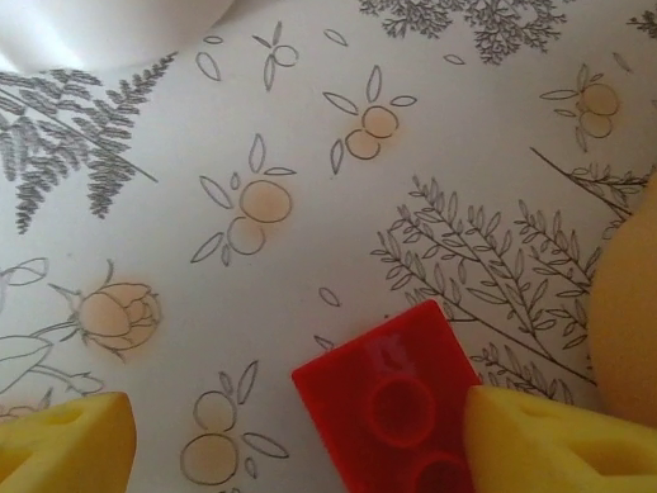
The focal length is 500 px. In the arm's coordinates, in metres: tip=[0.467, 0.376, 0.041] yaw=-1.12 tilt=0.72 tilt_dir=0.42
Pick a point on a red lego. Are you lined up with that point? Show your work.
Red lego: pixel (405, 412)
Where the gripper would land if it went straight down: (299, 415)
Error right in the picture: about 0.020 m
Error up in the picture: about 0.000 m
Picture right, in the arm's axes = (cos(yaw), sin(yaw)) = (cos(-1.12), sin(-1.12)) = (0.436, -0.900)
Picture up, in the arm's axes = (-sin(yaw), cos(yaw)) = (0.900, 0.436)
Move = error right * picture right + error up * picture up = 0.020 * (0.436, -0.900) + 0.000 * (0.900, 0.436) = (0.009, -0.018) m
New position = tip + move = (0.467, 0.376) + (0.009, -0.018) = (0.476, 0.358) m
Distance to move = sqrt(0.009^2 + (-0.018)^2) = 0.02012 m
Lined up (within 0.02 m)? 0.02012 >= 0.02, so no
